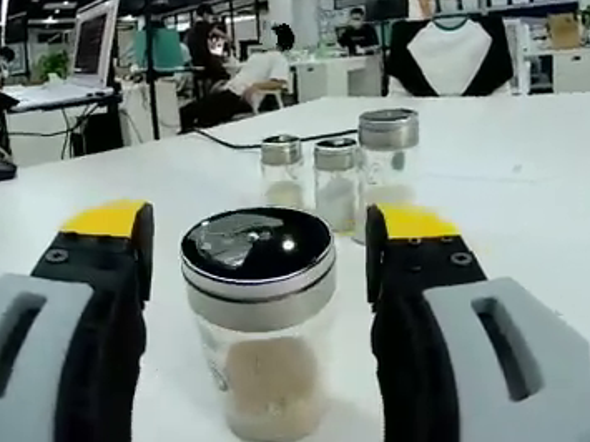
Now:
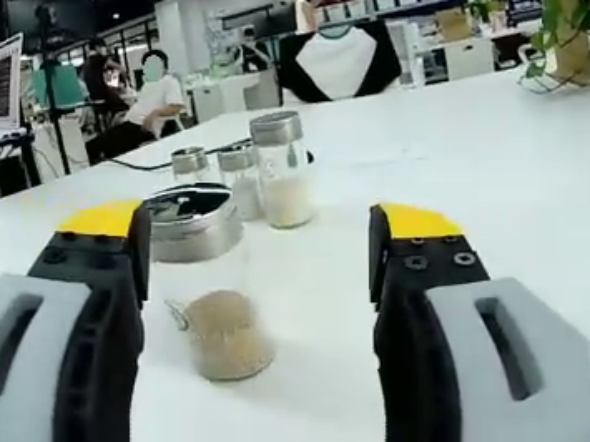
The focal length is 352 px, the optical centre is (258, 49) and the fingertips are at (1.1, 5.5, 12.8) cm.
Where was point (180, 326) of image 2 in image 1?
[217, 384]
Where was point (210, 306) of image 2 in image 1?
[259, 357]
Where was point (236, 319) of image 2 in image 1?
[287, 382]
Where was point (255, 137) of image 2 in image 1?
[362, 135]
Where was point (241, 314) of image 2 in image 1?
[297, 368]
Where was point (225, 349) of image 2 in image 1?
[263, 408]
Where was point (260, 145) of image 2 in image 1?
[368, 147]
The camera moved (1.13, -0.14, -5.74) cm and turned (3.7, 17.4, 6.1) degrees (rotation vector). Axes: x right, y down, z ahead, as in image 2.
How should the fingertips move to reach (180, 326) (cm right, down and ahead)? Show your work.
Match in image 1: (217, 384)
Lens distortion: too large to triangulate
Estimated depth ~ 13.9 cm
Right of the camera ~ -4.1 cm
Down from the camera ~ 14.7 cm
From the fingertips = (right, down, depth) - fingertips = (-4.1, 14.7, 13.9) - (1.1, 5.5, 12.8) = (-5.2, 9.2, 1.1) cm
Between the fingers? no
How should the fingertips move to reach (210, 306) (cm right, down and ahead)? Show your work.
Match in image 1: (259, 357)
Lens distortion: too large to triangulate
Estimated depth ~ 13.9 cm
Right of the camera ~ -2.4 cm
Down from the camera ~ 12.8 cm
From the fingertips = (right, down, depth) - fingertips = (-2.4, 12.8, 13.9) - (1.1, 5.5, 12.8) = (-3.5, 7.3, 1.1) cm
Between the fingers? no
